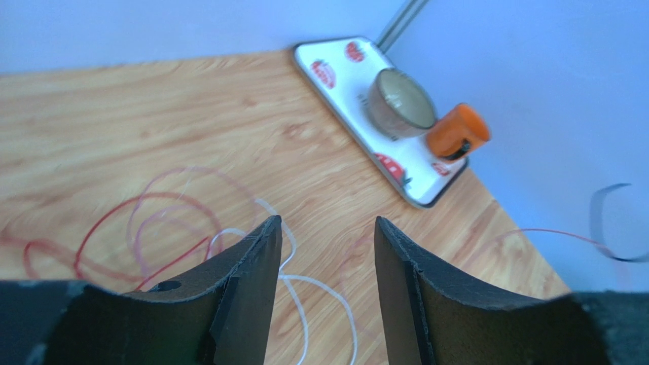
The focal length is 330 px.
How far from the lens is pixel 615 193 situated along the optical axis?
608 millimetres

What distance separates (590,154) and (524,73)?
0.644 ft

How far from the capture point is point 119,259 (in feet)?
0.909

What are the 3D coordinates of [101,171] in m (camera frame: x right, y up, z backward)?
(-0.214, 0.014, -0.306)

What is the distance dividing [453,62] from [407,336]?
733mm

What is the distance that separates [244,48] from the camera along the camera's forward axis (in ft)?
1.626

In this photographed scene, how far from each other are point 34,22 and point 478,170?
766mm

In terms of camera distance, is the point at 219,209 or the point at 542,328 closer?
the point at 542,328

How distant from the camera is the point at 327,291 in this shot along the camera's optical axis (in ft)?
1.204

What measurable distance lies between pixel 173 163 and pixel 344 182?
0.225 m

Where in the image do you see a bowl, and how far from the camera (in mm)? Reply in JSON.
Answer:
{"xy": [401, 102], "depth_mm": 547}

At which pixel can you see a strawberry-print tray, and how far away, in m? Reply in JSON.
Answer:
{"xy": [343, 69], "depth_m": 0.624}

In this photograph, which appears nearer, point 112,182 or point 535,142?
point 112,182

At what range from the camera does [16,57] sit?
11.84 inches

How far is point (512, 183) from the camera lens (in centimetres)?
71.5

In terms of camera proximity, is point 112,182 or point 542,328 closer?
point 542,328

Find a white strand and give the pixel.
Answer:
(309, 280)

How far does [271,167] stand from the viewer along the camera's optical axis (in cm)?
41.6

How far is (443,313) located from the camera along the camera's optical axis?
6.0 cm

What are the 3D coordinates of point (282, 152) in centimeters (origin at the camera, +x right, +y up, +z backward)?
(-6.2, 4.4, -43.8)
